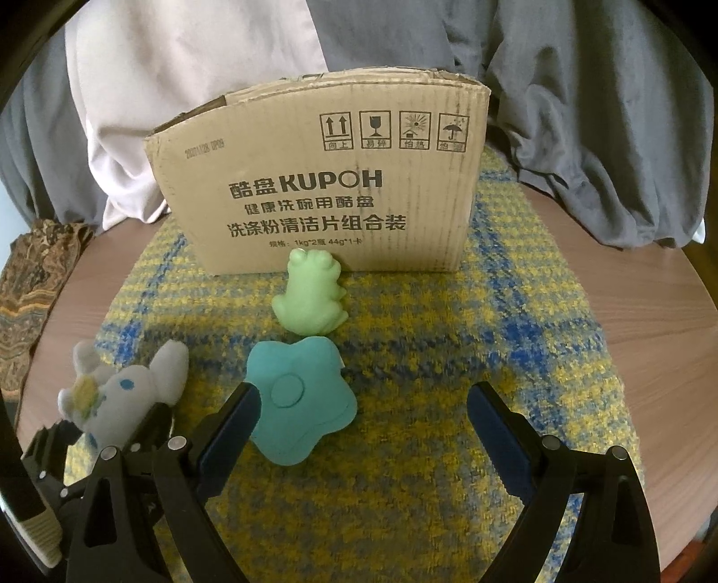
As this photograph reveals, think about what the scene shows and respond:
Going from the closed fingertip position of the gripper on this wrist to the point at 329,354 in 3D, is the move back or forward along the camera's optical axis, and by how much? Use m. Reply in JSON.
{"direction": "forward", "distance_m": 0.033}

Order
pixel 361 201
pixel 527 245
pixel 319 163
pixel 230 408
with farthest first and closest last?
pixel 527 245 > pixel 361 201 > pixel 319 163 > pixel 230 408

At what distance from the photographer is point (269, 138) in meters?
0.135

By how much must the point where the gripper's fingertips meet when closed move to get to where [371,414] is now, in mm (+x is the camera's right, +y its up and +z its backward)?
(4, -28, -29)

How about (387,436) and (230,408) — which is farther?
(387,436)

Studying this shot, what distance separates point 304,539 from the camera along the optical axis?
0.370 feet

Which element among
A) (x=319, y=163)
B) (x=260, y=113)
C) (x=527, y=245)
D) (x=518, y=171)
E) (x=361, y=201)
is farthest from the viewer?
(x=518, y=171)

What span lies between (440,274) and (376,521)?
187 millimetres

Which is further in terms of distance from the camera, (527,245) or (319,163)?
(527,245)

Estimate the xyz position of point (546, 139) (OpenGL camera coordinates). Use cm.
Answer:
(27.1, 24.9, -28.5)

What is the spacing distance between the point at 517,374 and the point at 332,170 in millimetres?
179

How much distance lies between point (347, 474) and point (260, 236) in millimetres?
176

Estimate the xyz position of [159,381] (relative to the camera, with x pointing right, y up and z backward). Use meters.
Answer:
(-0.141, -0.052, -0.150)

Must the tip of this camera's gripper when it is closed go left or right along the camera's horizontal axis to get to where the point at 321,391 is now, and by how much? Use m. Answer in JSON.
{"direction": "left", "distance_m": 0.023}

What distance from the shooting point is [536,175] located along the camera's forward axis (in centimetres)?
31.8

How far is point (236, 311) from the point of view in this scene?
0.706ft

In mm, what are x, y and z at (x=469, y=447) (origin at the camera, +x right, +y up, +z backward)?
(63, -82, -140)

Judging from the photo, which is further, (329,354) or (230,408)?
(329,354)

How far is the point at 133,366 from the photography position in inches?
5.62

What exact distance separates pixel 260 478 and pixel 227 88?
46.8 centimetres

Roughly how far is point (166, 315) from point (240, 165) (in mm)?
165

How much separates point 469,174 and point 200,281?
0.251 m

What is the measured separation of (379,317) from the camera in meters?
0.202

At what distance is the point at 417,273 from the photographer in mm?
225

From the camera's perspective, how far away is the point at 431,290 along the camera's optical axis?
0.213m

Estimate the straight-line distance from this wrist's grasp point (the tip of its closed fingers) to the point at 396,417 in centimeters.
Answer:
4.4

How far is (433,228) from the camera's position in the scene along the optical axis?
0.185 m
